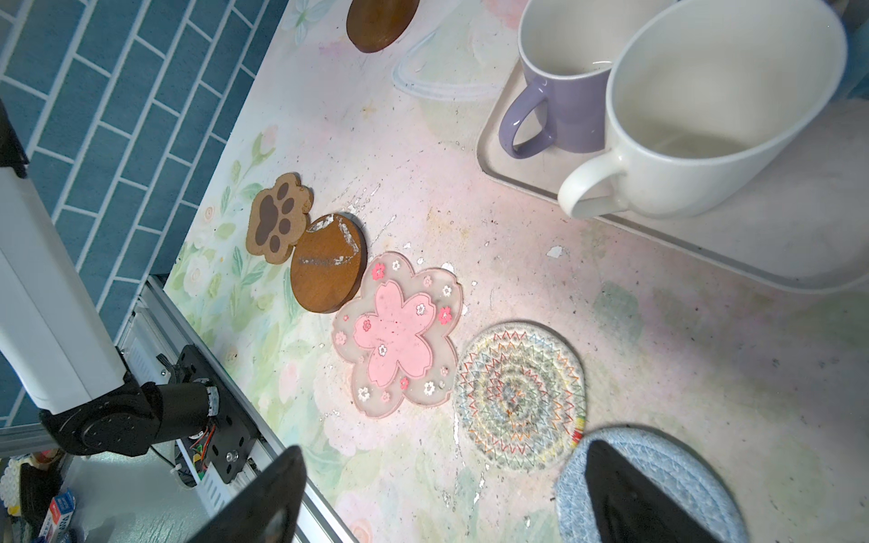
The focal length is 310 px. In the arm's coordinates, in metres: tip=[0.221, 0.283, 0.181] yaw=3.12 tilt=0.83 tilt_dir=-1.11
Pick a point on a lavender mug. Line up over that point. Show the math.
Lavender mug: pixel (568, 98)
Where the gripper would land: (533, 402)
Error right in the image ≈ 0.048 m
Error up in the image ≈ 0.180 m
Image right, in the arm's axes = (cos(yaw), sin(yaw)) = (cos(3.12), sin(3.12)) = (-1.000, 0.022)
Image up, in the arm's axes = (-sin(yaw), cos(yaw)) = (-0.022, -1.000)
Move = error right × image right + error up × image up = 0.048 × (-1.000, 0.022) + 0.180 × (-0.022, -1.000) = (-0.052, -0.179) m
Target = tip + move = (0.221, 0.283) + (-0.052, -0.179) = (0.169, 0.104) m
Length of the move = √((-0.052)² + (-0.179)²) = 0.186 m
Lined up to begin with (within 0.02 m)? 0.186 ≥ 0.02, so no
